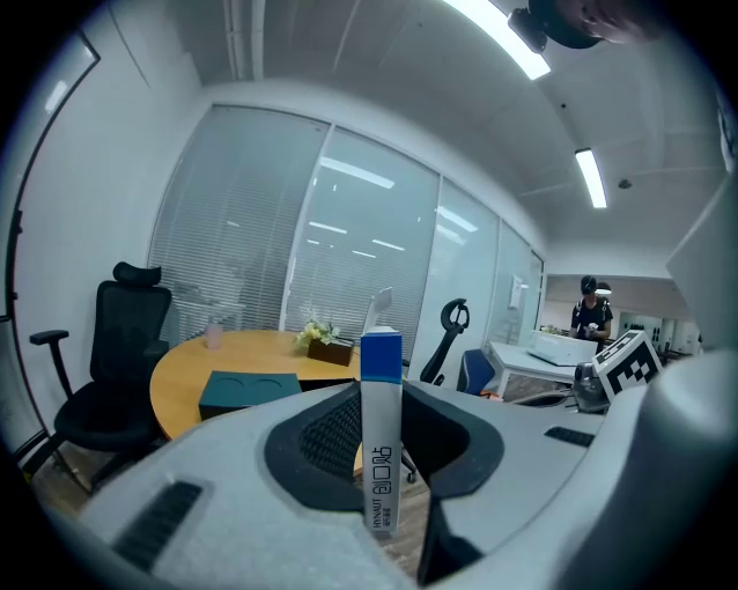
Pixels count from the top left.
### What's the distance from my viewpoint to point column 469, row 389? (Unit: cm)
approximately 93 centimetres

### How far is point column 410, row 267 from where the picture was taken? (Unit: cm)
approximately 140 centimetres

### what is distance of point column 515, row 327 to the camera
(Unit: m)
approximately 2.18 metres

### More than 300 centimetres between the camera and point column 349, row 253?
no

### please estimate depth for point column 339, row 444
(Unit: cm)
approximately 7 centimetres

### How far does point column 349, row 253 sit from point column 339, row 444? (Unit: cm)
approximately 122 centimetres

